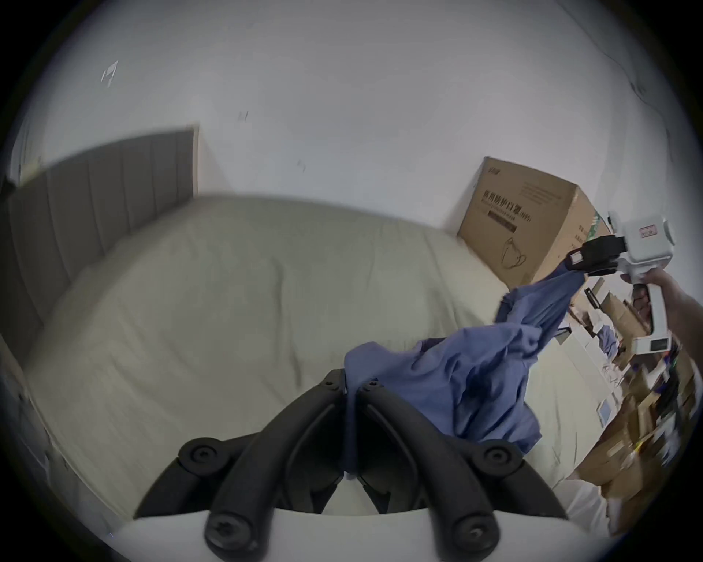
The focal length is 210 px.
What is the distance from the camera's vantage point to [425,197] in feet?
3.307

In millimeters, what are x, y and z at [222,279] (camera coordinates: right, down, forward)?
(-280, -6, 398)

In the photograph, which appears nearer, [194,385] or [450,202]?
[194,385]

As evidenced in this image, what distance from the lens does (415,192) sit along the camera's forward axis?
993 mm

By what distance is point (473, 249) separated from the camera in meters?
0.965

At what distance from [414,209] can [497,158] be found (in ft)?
1.821

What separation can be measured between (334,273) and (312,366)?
0.255 meters

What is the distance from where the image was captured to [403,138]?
82.3cm

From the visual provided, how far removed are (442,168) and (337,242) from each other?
2.445 ft

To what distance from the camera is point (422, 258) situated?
2.254 ft

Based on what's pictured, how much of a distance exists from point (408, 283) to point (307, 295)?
0.269 metres

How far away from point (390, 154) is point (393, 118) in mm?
187

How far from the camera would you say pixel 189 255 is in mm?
436

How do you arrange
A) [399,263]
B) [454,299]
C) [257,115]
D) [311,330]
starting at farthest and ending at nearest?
[257,115]
[399,263]
[454,299]
[311,330]

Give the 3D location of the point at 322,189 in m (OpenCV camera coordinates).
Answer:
(-0.146, -0.460, 0.962)

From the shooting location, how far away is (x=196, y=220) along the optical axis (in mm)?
602

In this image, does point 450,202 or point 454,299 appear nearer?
point 454,299

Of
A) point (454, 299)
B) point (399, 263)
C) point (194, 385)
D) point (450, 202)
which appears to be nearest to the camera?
point (194, 385)

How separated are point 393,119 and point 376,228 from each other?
1.825 feet

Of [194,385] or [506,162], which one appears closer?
[194,385]

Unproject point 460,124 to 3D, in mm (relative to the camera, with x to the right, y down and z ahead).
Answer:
(552, -800, 764)

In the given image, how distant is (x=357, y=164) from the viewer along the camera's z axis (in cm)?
89.9

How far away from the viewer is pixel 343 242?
0.652 meters
